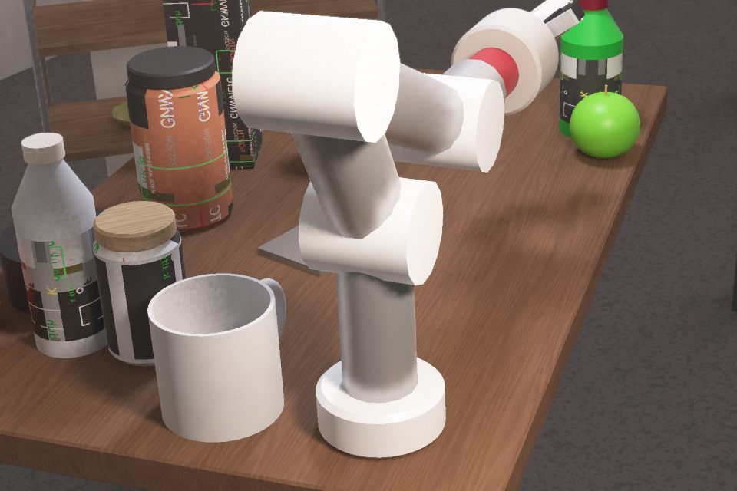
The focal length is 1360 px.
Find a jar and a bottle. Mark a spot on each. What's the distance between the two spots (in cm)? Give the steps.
Jar: pixel (134, 272), depth ≈ 99.3 cm
Bottle: pixel (57, 252), depth ≈ 101.1 cm
Gap across the image ≈ 6.2 cm
Depth gap = 101.1 − 99.3 = 1.8 cm
Total distance = √(gap across the image² + depth gap²) = √(6.2² + 1.8²) = 6.5 cm
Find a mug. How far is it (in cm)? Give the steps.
Pixel: (219, 366)
Edge pixels: (212, 274), (235, 440)
Size in the image = √((235 − 212)² + (440 − 274)²) = 168 px
Physical size ≈ 12.2 cm
Distance = focal length × physical size ÷ size in the image = 1360 × 12.2 ÷ 168 = 98.8 cm
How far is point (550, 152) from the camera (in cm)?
136.6
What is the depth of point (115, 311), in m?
1.014
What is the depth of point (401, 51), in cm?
452.1
